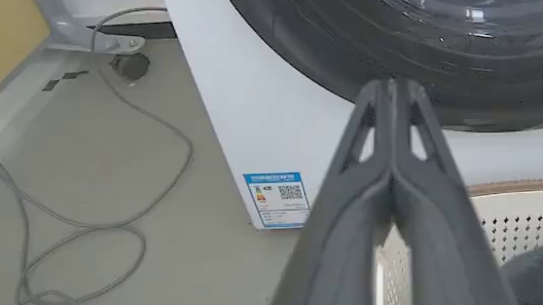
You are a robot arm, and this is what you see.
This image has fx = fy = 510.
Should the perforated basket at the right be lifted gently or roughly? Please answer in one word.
Gently
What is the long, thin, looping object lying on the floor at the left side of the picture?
A grey cable
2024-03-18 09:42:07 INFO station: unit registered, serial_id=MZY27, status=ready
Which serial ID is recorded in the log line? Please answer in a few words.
Serial ID MZY27
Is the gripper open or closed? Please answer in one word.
Closed
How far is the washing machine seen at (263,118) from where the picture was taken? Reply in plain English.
As far as I can tell, the washing machine seen at (263,118) is 55.9 cm from the camera.
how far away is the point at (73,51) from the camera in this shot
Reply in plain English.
The photo places the point at (73,51) at a depth of 120.9 cm.
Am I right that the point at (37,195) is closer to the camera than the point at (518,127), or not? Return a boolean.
False
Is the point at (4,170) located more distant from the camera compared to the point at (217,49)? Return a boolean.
True
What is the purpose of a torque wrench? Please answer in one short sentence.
A torque wrench tightens fasteners to a specified torque.
